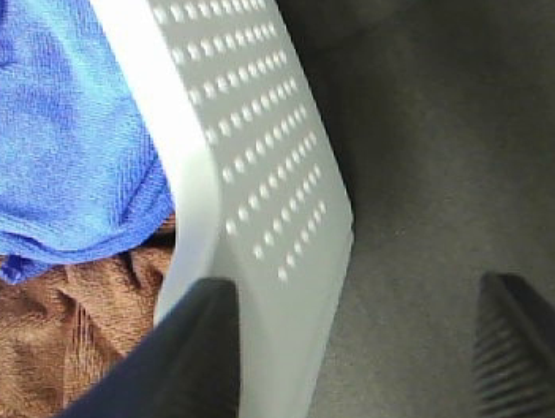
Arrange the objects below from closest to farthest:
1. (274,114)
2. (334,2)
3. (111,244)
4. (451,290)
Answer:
1. (274,114)
2. (111,244)
3. (334,2)
4. (451,290)

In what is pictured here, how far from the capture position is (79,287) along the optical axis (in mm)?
285

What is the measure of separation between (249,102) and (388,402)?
18.5cm

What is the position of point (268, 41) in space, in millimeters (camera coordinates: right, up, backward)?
(-3, 54, -252)

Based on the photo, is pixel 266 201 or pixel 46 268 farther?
pixel 46 268

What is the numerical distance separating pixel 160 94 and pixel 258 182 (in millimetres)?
43

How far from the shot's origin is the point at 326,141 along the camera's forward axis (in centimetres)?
29.7

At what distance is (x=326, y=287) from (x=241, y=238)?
0.082 m

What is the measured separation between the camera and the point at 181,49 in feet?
0.545

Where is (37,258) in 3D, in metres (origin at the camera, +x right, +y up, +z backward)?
(-0.082, -0.016, -0.283)

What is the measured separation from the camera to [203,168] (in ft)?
0.523

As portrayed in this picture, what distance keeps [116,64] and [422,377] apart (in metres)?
0.183

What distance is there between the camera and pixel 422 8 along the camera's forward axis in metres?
0.291

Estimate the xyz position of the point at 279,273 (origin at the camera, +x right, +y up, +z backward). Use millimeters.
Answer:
(1, -16, -196)

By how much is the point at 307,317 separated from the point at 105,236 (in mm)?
89

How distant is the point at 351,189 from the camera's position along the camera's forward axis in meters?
0.319

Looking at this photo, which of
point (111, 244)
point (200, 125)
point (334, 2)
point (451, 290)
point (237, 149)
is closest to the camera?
point (200, 125)

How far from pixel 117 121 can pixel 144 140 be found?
11 mm

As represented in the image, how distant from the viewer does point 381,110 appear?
12.07 inches

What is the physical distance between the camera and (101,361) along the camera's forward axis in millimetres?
279

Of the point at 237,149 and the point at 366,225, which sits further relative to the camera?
the point at 366,225

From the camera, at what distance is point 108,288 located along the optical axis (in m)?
0.281

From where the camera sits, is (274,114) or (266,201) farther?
(274,114)
